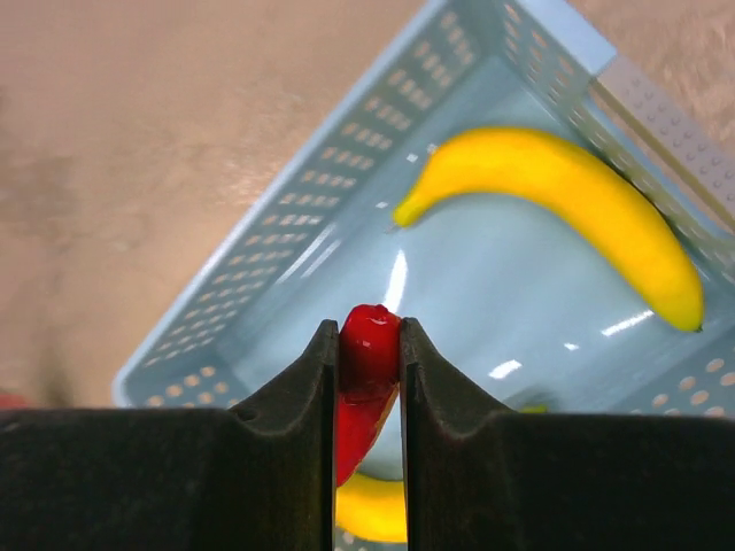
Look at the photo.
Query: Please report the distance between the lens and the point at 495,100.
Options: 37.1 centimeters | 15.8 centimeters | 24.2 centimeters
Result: 24.2 centimeters
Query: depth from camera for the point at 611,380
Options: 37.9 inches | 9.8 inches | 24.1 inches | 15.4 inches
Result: 9.8 inches
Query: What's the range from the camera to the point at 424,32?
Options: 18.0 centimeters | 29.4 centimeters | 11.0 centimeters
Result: 18.0 centimeters
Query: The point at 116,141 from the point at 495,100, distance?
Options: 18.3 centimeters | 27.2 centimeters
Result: 27.2 centimeters
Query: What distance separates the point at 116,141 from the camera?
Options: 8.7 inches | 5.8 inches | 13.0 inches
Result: 13.0 inches
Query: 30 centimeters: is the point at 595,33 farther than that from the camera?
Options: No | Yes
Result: No
